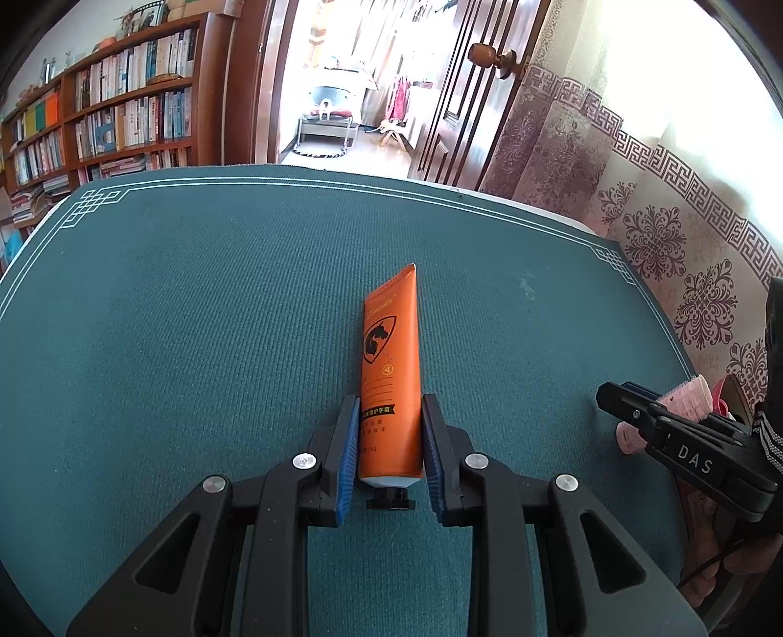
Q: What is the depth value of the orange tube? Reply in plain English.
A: The depth is 0.104 meters.
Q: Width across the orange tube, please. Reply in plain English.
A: About 0.024 meters.
